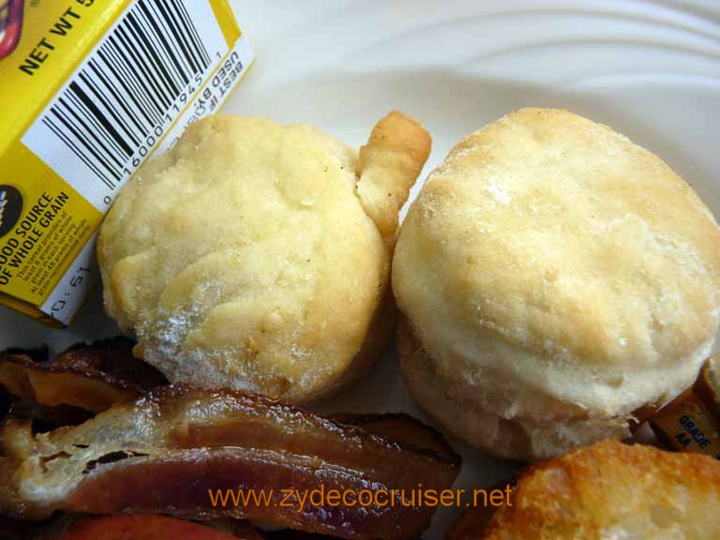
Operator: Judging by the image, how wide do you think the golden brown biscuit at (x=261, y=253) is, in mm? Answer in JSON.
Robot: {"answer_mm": 52}
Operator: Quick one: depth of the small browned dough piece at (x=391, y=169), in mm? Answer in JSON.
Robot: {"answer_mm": 186}
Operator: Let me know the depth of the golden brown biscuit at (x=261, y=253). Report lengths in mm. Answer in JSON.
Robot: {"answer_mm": 170}
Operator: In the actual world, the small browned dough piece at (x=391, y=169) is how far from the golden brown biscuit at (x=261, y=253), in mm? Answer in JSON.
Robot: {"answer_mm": 32}
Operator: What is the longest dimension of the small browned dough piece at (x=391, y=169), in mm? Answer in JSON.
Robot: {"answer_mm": 24}
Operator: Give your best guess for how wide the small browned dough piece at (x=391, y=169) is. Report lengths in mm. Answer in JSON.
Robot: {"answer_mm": 11}
